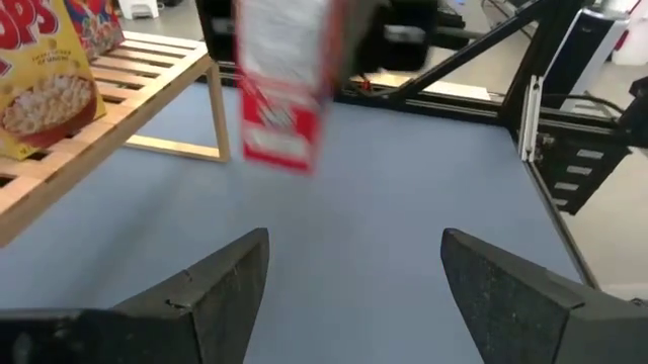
<question>The point at column 276, row 292 — depth?</question>
<answer>Roughly 34 cm</answer>
<question>Relative to the camera, is the point at column 122, row 153 nearer than the point at column 168, row 256? True or false?</question>
<answer>False</answer>
<question>Distance of the point at column 153, row 258 from the lens?</question>
<answer>Roughly 36 cm</answer>
<question>Quick one: depth of the point at column 626, row 76?</question>
<answer>Roughly 311 cm</answer>
<question>I want to know how far the point at column 5, row 135 is from the camera.</question>
<answer>Roughly 20 cm</answer>
<question>Let me know the depth of the point at column 396, row 203.</question>
<answer>Roughly 45 cm</answer>
